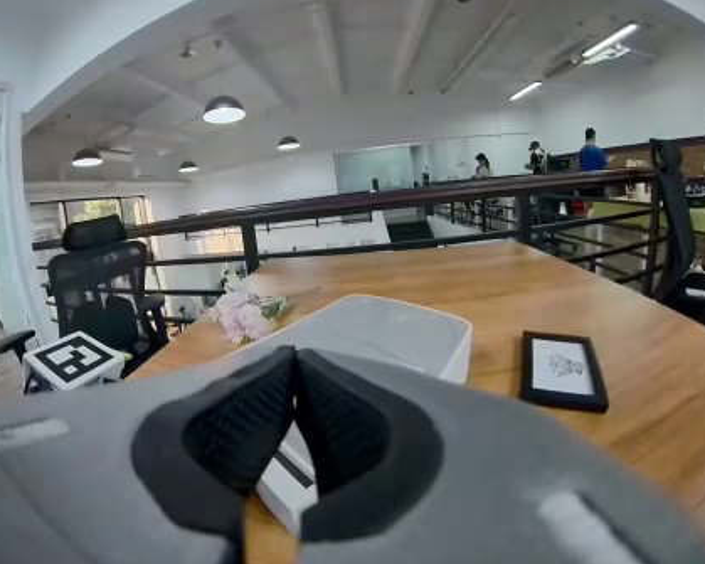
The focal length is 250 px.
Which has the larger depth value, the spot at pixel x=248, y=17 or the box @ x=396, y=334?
Given the spot at pixel x=248, y=17 and the box @ x=396, y=334, the farther one from the lens is the spot at pixel x=248, y=17.
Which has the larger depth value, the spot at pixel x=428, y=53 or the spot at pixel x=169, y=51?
Given the spot at pixel x=428, y=53 and the spot at pixel x=169, y=51, the farther one from the lens is the spot at pixel x=428, y=53.
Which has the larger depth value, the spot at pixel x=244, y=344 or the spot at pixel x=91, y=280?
Given the spot at pixel x=244, y=344 and the spot at pixel x=91, y=280, the farther one from the lens is the spot at pixel x=91, y=280.
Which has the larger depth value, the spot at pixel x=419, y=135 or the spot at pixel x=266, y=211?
Given the spot at pixel x=419, y=135 and the spot at pixel x=266, y=211, the farther one from the lens is the spot at pixel x=419, y=135.
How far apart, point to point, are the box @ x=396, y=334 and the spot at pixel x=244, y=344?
The distance from the box @ x=396, y=334 to the spot at pixel x=244, y=344 is 0.29 m.
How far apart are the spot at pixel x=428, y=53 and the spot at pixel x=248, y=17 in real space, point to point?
The estimated distance from the spot at pixel x=248, y=17 to the spot at pixel x=428, y=53 is 2.82 m.
